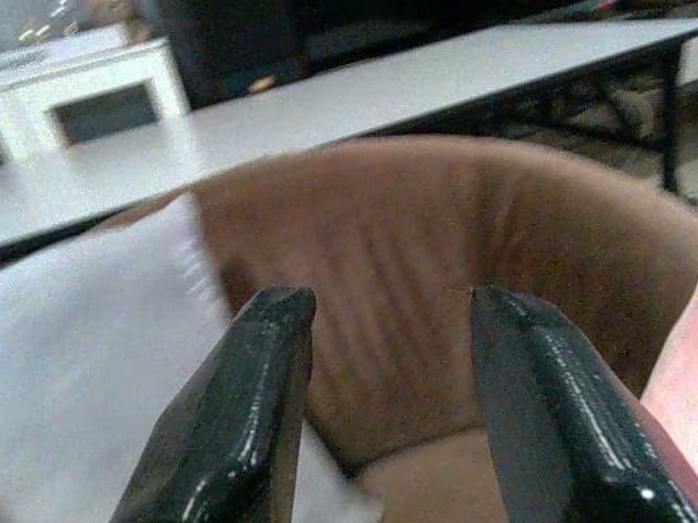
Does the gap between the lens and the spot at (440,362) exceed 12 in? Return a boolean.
True
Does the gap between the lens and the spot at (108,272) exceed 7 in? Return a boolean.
True
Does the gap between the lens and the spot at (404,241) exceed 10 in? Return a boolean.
True
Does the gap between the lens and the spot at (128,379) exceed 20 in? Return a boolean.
False
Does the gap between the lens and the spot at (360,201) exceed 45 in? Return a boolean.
False
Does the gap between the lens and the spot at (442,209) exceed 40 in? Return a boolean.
False
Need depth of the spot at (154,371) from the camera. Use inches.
16.9 in.
